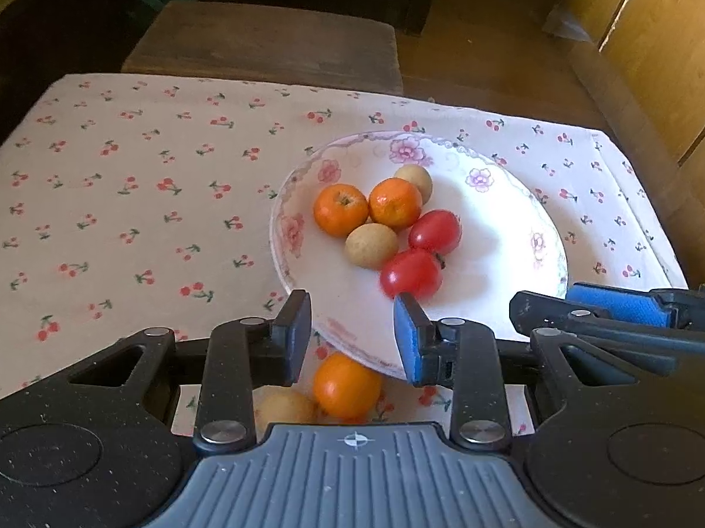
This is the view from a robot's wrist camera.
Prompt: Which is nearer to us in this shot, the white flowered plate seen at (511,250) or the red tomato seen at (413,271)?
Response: The nearer one is the red tomato.

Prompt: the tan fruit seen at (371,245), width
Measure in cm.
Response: It measures about 2.9 cm.

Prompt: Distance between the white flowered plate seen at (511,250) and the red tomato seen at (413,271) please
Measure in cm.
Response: Around 8.6 cm.

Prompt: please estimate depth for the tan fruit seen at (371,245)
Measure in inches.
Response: It's about 9.9 in away.

